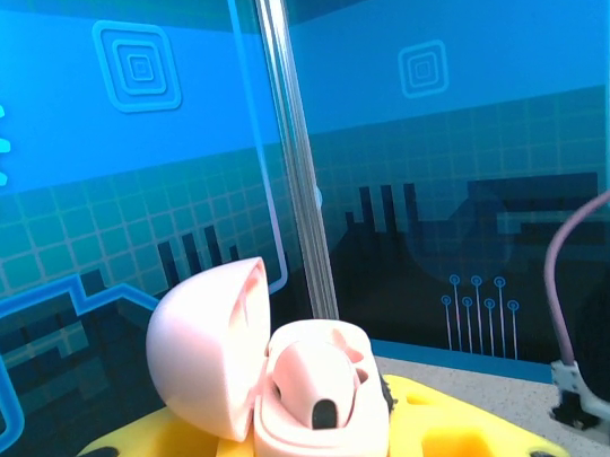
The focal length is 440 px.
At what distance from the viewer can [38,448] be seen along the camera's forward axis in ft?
1.62

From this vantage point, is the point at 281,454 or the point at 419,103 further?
the point at 419,103

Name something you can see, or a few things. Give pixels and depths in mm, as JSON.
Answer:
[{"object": "charging case", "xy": [316, 424], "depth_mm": 62}]

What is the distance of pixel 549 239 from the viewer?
631 millimetres

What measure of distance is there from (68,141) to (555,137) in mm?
629

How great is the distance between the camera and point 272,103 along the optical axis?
2.666ft

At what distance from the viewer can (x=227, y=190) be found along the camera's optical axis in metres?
0.73

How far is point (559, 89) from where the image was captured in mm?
575

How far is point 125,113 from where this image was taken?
592mm

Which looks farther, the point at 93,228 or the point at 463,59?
the point at 463,59

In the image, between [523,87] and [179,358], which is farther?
[523,87]

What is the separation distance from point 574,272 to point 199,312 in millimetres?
692

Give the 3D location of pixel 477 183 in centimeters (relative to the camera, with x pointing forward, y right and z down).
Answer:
(67.2, 26.6, -7.0)

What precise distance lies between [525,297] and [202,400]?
71.5 centimetres

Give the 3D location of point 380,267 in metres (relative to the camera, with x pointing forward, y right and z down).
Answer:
(0.818, 0.140, 0.074)

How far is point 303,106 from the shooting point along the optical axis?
0.82 meters

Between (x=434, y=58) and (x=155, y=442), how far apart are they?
2.280 ft

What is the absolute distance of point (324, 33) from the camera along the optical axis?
29.66 inches
